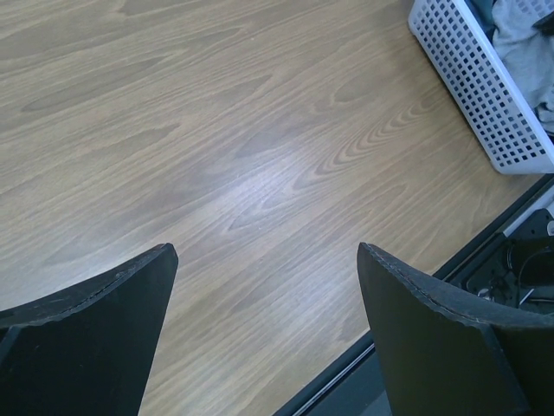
So is the spot at pixel (69,295) further from the camera than 2 inches, would you say? (yes/no)
yes
So is the spot at pixel (260,227) further from the camera than 6 inches, would you say? (yes/no)
yes
So is the spot at pixel (53,328) further from the camera than 1.2 inches, would you say? (yes/no)
yes
So is the spot at pixel (284,248) further from the camera than 8 inches, would you say? (yes/no)
yes
So is the spot at pixel (239,347) further from the camera than 20 inches, would you say? (yes/no)
no
So is the spot at pixel (140,16) further from the camera than 8.6 inches, would you say? (yes/no)
yes
What's the distance from my viewpoint to the spot at pixel (33,163)? Use inches.
12.9 inches
